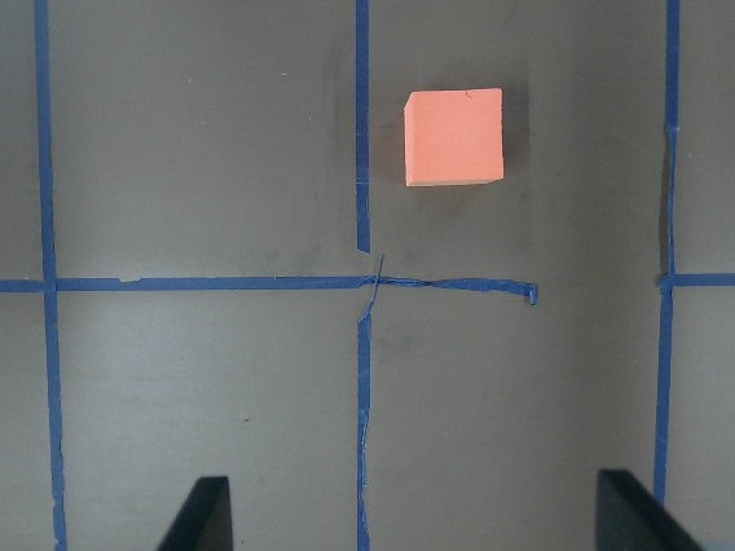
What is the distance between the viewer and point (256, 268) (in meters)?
0.467

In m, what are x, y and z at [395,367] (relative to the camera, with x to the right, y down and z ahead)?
(0.022, 0.073, 0.476)

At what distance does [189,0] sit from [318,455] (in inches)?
14.37

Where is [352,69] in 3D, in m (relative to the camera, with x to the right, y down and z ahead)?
(-0.011, -0.157, 0.454)

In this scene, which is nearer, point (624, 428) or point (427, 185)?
point (427, 185)

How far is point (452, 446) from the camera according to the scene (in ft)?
1.583

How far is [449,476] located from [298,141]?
0.955ft

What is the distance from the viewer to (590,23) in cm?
45.3

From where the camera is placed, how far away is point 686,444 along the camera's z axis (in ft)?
1.591

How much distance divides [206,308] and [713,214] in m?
0.402

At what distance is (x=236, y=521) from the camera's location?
486 mm

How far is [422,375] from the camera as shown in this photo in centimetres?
47.7

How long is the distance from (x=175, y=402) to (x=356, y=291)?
169mm

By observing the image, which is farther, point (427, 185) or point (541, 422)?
point (541, 422)

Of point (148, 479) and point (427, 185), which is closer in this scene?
point (427, 185)

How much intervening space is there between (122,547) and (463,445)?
11.38 inches

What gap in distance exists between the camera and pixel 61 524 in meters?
0.484

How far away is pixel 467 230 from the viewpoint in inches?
18.40

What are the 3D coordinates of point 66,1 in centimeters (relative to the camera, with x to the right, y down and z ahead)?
(-22.6, -20.6, 44.7)

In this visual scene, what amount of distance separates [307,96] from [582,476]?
372 mm

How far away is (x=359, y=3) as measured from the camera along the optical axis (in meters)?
0.450
